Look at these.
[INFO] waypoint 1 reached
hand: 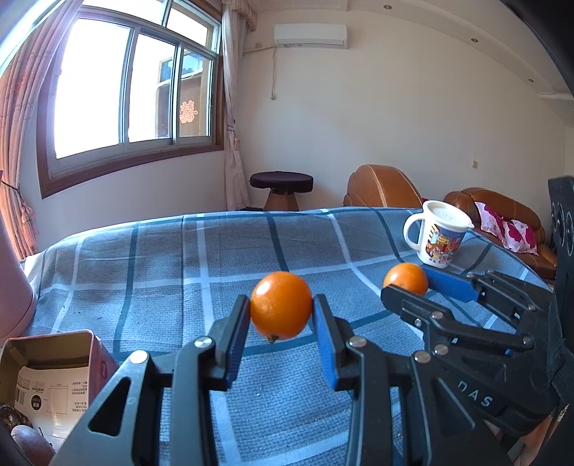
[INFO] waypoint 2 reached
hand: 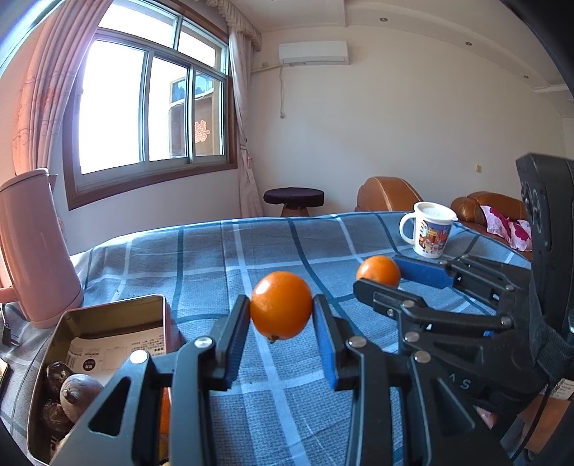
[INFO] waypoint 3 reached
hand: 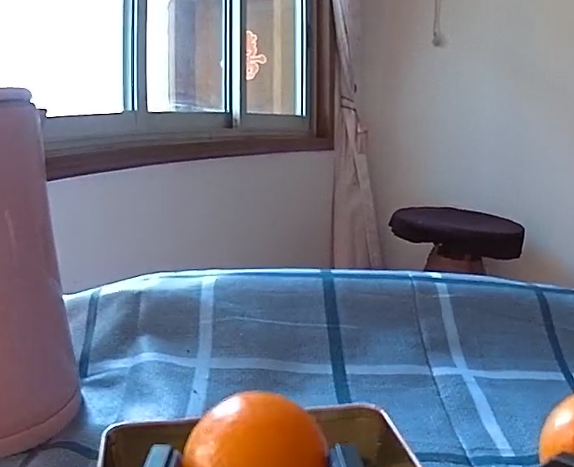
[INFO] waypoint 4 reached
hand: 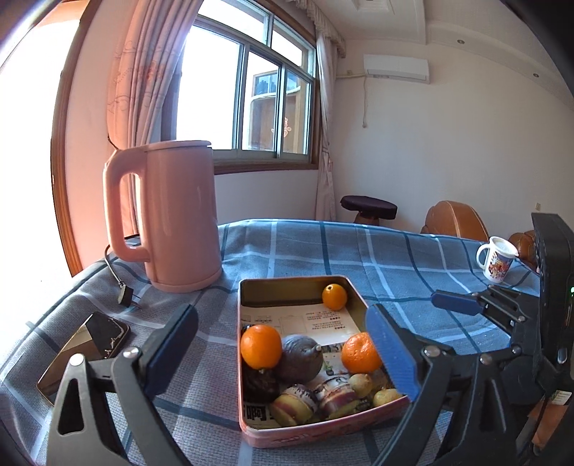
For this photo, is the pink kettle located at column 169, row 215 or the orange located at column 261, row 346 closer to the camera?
Going with the orange.
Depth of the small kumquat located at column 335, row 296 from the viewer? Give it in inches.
Close to 11.4 inches.
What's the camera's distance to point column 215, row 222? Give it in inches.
Roughly 14.2 inches from the viewpoint.
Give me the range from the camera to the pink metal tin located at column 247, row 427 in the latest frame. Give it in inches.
Roughly 4.2 inches.
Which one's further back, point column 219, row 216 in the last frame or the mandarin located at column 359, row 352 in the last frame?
Point column 219, row 216 in the last frame, I'd say.
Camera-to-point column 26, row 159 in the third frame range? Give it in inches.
Point column 26, row 159 in the third frame sits about 11.5 inches away.
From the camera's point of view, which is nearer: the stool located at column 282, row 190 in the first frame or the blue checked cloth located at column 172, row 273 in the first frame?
The blue checked cloth is closer to the camera.
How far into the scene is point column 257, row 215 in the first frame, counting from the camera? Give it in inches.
Estimated at 13.0 inches.
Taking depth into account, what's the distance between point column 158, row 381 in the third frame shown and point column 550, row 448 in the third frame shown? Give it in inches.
It comes to 11.4 inches.
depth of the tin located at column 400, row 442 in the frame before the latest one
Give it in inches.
The depth is 9.3 inches.
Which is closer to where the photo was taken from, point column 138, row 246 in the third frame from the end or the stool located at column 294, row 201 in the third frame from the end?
Pretty sure it's point column 138, row 246 in the third frame from the end.
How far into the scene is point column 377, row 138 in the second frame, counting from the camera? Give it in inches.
Estimated at 81.0 inches.
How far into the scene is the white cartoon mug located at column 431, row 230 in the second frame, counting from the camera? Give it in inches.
Around 14.1 inches.
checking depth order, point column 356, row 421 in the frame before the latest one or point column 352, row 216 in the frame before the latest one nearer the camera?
Point column 356, row 421 in the frame before the latest one.
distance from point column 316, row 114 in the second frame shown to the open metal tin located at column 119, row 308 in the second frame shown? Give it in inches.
Roughly 100.5 inches in a straight line.
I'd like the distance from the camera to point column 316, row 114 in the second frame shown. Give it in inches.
Maybe 84.2 inches.
